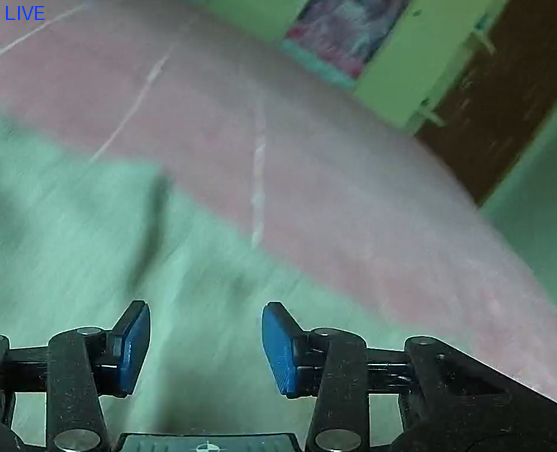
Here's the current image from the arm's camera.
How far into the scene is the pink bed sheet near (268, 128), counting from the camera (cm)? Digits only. 51.4
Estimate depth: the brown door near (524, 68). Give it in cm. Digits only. 254.2
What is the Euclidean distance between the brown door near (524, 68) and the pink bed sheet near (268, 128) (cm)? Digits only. 279.6
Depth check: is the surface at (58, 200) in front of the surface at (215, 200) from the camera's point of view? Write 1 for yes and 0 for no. 1
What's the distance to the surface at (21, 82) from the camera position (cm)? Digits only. 28.2
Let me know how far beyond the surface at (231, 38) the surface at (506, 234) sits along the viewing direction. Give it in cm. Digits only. 204.7
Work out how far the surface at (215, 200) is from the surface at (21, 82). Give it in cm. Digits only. 17.4
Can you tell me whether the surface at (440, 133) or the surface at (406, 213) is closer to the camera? surface at (406, 213)
